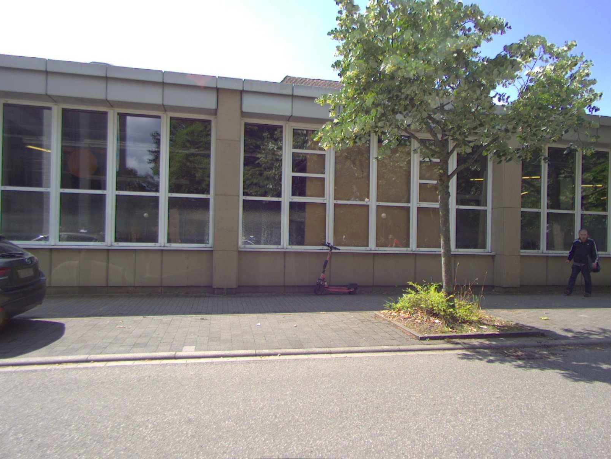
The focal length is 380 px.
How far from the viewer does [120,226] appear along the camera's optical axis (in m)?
9.67

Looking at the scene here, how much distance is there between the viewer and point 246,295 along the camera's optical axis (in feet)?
27.4

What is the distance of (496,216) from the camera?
34.4 ft

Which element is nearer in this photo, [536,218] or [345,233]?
[345,233]

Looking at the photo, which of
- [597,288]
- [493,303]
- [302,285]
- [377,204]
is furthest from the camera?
[597,288]

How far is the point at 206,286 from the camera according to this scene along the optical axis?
894 centimetres

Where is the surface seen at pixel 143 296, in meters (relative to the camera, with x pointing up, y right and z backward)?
(-1.37, -3.44, -7.87)

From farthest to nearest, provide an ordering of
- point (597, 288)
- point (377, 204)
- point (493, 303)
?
point (597, 288) → point (377, 204) → point (493, 303)

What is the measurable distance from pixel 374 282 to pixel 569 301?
442 centimetres

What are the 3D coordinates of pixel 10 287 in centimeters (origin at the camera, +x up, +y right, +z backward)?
(-75, -404, -502)

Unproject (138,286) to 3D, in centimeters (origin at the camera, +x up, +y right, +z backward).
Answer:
(-126, -388, -857)

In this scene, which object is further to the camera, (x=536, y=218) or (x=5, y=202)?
(x=536, y=218)

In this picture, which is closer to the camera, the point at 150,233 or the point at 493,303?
the point at 493,303

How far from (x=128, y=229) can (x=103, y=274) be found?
1543 millimetres

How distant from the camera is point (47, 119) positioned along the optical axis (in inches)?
326

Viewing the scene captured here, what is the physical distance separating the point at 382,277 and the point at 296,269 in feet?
7.59

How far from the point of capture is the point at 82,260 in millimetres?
8277

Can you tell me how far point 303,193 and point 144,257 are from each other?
4.10 meters

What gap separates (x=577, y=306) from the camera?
8273 millimetres

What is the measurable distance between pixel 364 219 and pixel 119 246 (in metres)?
6.05

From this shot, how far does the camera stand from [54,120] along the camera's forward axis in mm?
8309

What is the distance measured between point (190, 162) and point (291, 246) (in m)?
18.4

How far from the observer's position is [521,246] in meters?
12.6
